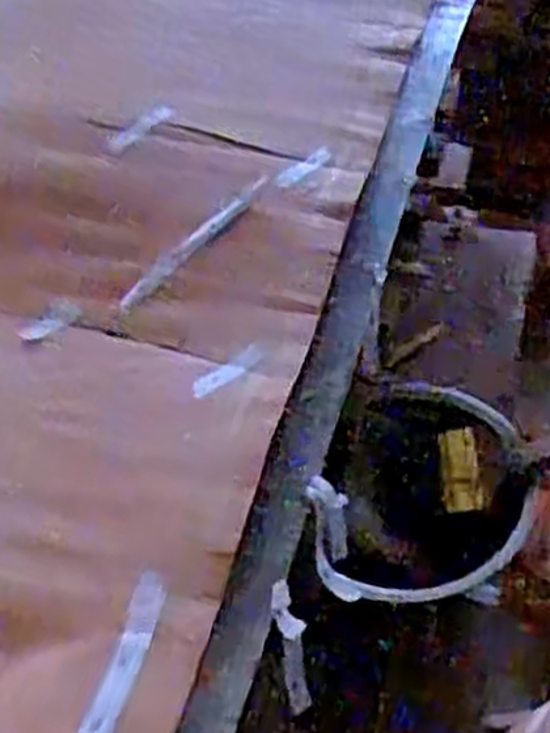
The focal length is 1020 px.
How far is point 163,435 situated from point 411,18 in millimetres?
517

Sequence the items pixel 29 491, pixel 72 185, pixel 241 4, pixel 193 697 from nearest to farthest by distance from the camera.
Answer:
pixel 193 697 → pixel 29 491 → pixel 72 185 → pixel 241 4

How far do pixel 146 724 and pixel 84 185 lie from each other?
0.398 meters

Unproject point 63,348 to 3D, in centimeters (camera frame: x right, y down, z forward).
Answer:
(-13.3, -1.2, 65.2)

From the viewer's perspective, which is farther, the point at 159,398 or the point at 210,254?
the point at 210,254

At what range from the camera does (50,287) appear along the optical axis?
0.687 m

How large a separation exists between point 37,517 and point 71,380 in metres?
0.101

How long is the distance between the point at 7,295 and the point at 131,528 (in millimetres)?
207

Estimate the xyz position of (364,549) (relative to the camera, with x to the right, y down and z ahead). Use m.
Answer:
(0.056, 0.113, 0.640)

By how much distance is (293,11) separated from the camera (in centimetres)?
91.8

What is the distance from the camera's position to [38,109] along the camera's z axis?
826mm

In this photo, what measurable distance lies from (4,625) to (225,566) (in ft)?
0.365

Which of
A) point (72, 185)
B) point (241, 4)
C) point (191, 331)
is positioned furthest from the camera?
point (241, 4)

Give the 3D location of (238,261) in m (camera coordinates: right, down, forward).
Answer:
(-0.024, -0.071, 0.686)

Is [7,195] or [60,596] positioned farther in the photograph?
[7,195]

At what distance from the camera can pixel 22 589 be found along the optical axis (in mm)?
533

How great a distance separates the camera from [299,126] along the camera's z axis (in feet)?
2.572

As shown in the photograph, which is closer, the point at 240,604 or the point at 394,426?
the point at 240,604

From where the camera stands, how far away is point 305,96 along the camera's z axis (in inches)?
32.41

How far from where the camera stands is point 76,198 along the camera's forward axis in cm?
73.4

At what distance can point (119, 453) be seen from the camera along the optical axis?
0.590 metres

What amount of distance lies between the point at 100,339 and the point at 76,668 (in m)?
0.221

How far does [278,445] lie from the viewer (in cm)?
59.6
